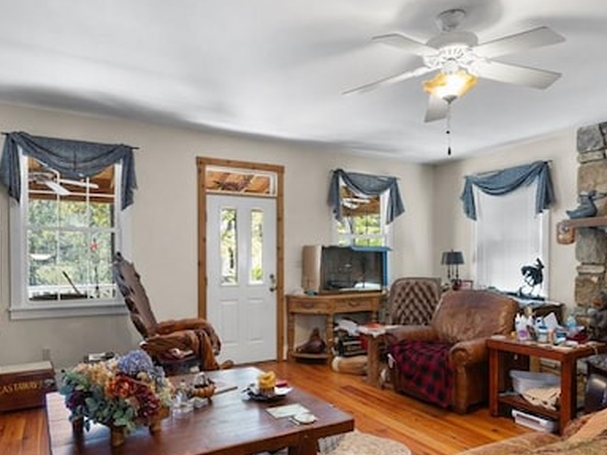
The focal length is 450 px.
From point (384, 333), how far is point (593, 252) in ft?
7.33

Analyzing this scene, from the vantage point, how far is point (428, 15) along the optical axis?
2.53 m

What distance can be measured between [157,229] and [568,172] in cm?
426

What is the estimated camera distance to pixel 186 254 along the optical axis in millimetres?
4614

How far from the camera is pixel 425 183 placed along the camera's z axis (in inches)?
254

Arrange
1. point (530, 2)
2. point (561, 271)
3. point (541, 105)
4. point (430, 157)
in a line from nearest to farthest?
point (530, 2) < point (541, 105) < point (561, 271) < point (430, 157)

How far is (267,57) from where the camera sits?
3.03 m

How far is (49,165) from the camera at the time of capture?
3872mm

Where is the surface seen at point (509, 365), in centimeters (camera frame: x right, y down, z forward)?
(168, 114, 367)

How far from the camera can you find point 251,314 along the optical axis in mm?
5021

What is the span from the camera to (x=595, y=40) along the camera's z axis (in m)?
2.86

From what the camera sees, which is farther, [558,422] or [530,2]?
[558,422]

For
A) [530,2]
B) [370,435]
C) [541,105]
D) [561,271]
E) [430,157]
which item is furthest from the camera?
[430,157]

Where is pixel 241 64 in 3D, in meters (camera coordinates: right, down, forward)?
(-0.42, -1.07, 3.12)

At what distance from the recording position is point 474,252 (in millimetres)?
5889

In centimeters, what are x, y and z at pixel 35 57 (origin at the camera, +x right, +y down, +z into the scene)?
(-173, -108, 298)

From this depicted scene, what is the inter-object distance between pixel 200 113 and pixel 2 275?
220 centimetres

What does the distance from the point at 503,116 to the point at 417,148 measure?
4.21 ft

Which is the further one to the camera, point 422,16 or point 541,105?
point 541,105

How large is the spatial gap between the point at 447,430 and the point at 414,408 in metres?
0.47

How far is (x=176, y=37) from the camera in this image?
2.73m

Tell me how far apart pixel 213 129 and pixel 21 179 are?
179 centimetres
